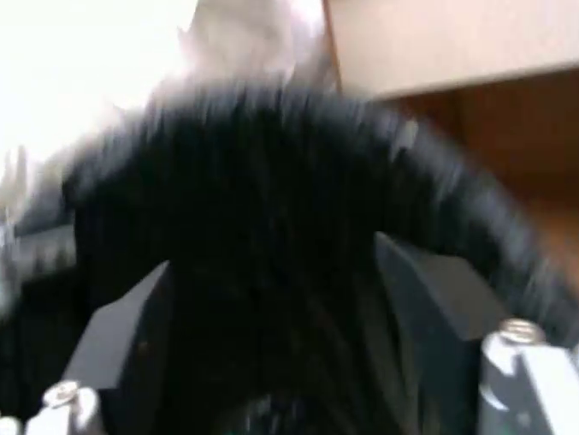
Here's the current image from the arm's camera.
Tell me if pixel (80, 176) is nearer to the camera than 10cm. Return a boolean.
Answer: False
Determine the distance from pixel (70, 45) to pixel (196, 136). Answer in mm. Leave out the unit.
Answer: 378
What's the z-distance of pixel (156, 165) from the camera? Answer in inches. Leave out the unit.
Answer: 8.5
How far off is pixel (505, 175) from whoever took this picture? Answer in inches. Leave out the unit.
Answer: 34.1
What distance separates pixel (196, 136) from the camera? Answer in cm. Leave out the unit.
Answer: 21.1
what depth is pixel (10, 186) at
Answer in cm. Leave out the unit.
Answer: 46.5
